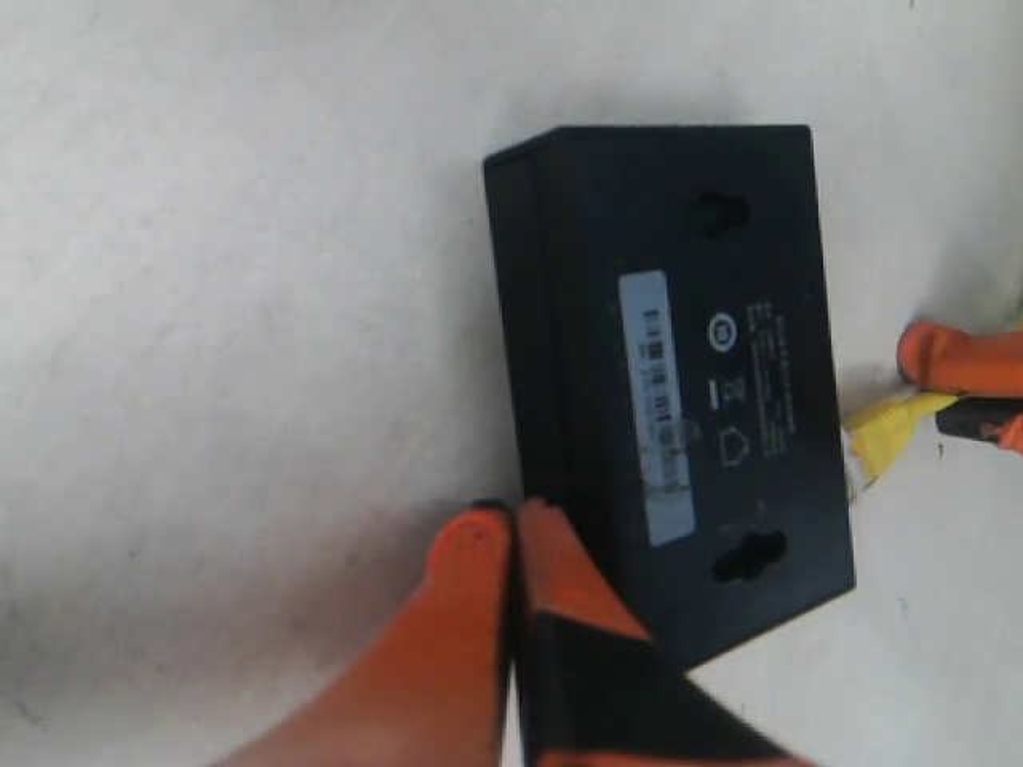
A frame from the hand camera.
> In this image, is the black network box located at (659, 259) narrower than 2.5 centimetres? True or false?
false
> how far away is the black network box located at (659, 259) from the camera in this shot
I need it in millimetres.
~116 millimetres
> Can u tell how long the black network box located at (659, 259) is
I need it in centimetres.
~8.0 centimetres
